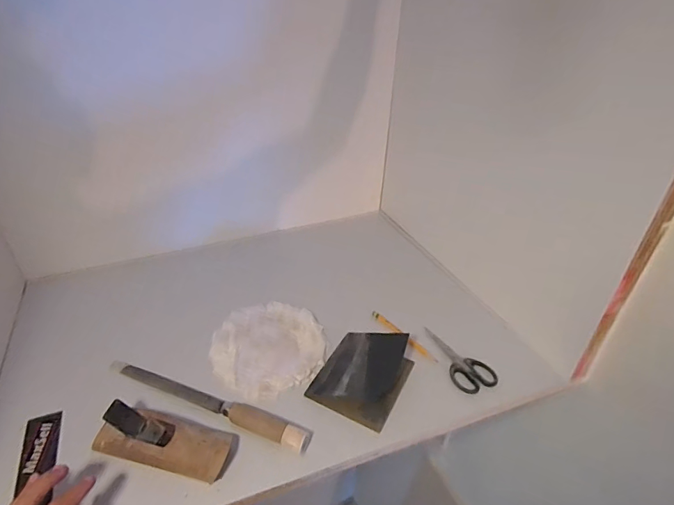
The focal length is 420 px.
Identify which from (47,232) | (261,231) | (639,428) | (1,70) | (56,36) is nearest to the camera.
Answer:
(1,70)

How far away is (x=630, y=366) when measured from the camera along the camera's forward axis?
802 mm

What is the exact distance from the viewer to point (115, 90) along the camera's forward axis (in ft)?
2.03

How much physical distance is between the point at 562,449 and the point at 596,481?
70 millimetres

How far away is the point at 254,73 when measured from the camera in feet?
2.67

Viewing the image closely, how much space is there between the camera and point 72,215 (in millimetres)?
654

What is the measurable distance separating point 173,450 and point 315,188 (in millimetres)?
640

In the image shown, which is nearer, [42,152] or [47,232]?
[42,152]

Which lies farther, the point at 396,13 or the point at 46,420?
the point at 396,13

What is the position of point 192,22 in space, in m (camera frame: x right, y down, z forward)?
(-0.248, -0.395, 0.704)

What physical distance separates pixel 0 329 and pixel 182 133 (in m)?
0.45

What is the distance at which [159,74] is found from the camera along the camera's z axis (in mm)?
685

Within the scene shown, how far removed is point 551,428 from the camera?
897 millimetres

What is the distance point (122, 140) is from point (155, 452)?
1.593 feet

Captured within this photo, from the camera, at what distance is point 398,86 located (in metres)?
0.91

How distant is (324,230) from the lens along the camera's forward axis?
1.01 m

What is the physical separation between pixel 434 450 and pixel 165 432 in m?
0.82

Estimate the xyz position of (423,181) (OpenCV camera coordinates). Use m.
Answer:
(0.197, -0.165, 1.003)

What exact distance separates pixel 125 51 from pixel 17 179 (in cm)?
25.1

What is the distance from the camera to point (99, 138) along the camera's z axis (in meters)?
0.63

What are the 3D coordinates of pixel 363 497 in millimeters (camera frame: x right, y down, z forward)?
(108, 1063, 1856)

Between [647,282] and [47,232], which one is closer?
[47,232]

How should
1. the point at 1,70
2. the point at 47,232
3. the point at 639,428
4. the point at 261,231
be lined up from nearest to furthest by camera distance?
the point at 1,70, the point at 47,232, the point at 639,428, the point at 261,231
